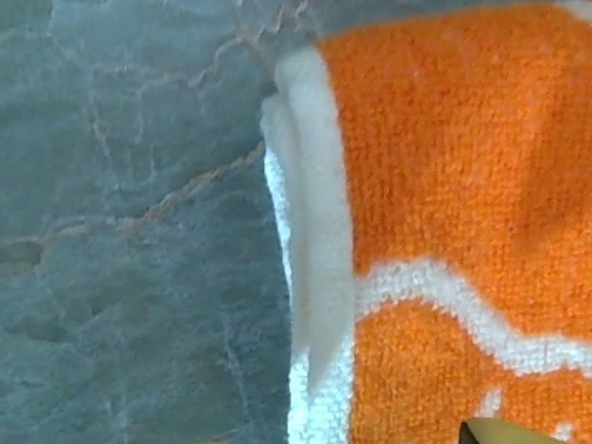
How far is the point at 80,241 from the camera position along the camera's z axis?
117mm

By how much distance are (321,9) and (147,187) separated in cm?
4.6

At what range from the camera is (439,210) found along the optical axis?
0.10 m

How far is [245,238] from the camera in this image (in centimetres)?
12.1

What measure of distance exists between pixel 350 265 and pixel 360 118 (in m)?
0.02

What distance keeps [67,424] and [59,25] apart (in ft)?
0.23

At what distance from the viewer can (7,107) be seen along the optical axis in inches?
4.49

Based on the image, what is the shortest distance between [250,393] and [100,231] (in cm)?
4.0

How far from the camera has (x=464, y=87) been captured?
0.11 meters

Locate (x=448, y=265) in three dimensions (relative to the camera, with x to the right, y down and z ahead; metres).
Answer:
(0.025, 0.007, 0.107)

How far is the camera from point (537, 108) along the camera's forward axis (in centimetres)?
10.8

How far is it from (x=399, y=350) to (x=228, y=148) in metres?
0.05

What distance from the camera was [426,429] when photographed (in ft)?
0.36

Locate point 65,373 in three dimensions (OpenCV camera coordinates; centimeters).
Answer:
(-4.1, 2.7, 11.8)

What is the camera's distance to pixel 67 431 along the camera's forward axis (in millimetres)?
119

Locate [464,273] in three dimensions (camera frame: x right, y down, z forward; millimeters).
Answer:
(28, 9, 107)

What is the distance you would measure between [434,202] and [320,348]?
0.03m

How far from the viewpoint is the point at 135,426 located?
0.394 ft
